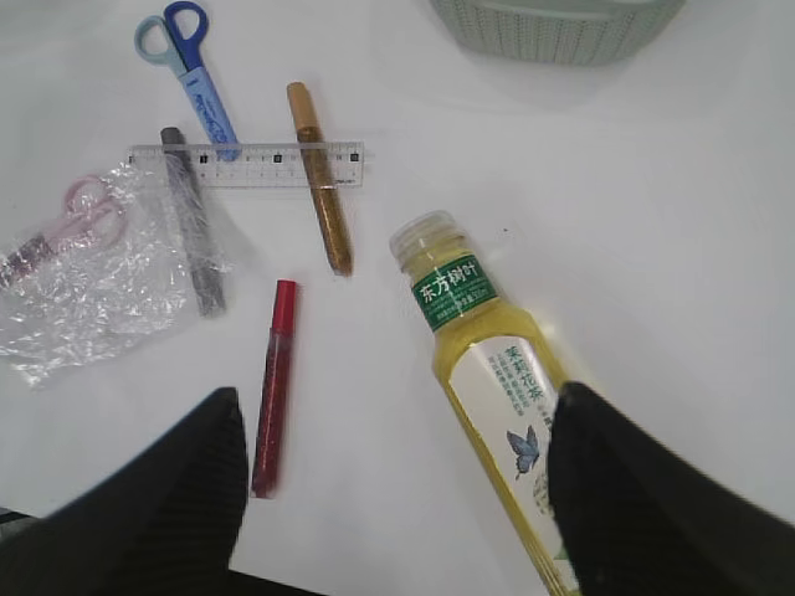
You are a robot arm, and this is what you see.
(1) How far past the fingertips, in the pointing direction, is the bottle?
A) 15 cm B) 9 cm C) 4 cm D) 6 cm
Solution: A
(2) Please estimate the fingertips' distance from the blue scissors at pixel (180, 56).
A) 10 cm B) 38 cm C) 25 cm D) 16 cm
Solution: B
(3) Compute the distance along the gripper's forward axis from the finger tips to the red glitter glue pen.
A) 22 cm B) 11 cm
Solution: A
(4) Measure the sideways offset of the bottle from the jaws.
A) 5 cm to the left B) 5 cm to the right
Solution: B
